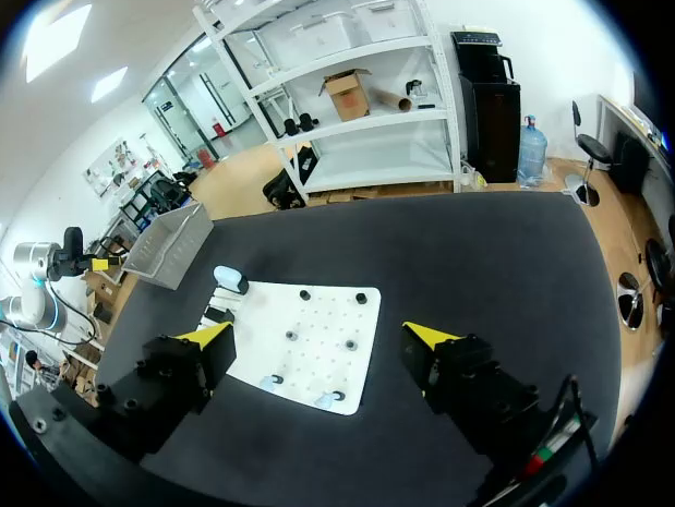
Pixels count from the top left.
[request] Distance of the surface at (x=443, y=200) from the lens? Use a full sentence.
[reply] The camera sees the surface at (x=443, y=200) at a depth of 0.353 m.
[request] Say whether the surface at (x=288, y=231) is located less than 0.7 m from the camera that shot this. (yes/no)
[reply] Yes.
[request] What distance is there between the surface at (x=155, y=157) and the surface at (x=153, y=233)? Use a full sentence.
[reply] The real-world distance between the surface at (x=155, y=157) and the surface at (x=153, y=233) is approximately 3.987 m.
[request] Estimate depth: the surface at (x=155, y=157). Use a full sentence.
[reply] The scene depth at the surface at (x=155, y=157) is 2.999 m.
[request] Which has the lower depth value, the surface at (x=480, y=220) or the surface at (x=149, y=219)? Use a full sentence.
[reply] Depth-wise, of the surface at (x=480, y=220) and the surface at (x=149, y=219), the nearer is the surface at (x=480, y=220).
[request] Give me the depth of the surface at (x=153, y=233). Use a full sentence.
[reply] Relative to the camera, the surface at (x=153, y=233) sits at a depth of 0.617 m.
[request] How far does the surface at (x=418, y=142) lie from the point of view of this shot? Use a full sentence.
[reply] From where the picture was taken, the surface at (x=418, y=142) is about 1.583 m away.
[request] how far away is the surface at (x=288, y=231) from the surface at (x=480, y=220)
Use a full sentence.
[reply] Between the surface at (x=480, y=220) and the surface at (x=288, y=231), the distance is 0.338 m.
